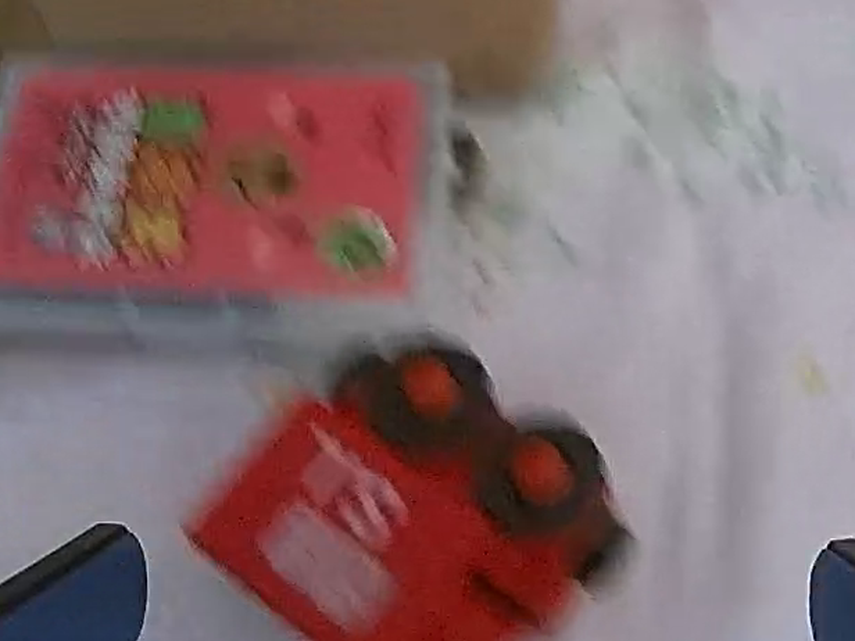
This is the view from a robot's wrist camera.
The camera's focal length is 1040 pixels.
Edge to edge, the small red-wheeled toy spans 48 mm.
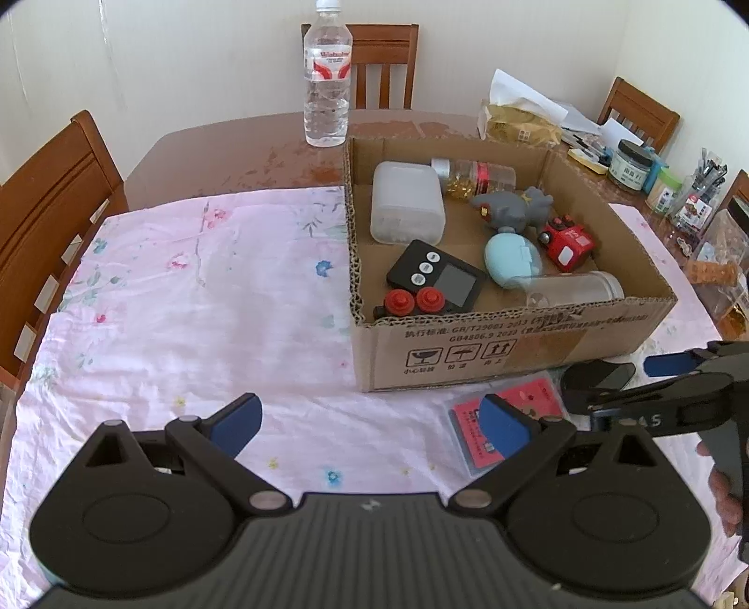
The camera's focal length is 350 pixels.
Edge to edge, the white plastic container @ (407,195) spans 59 mm.
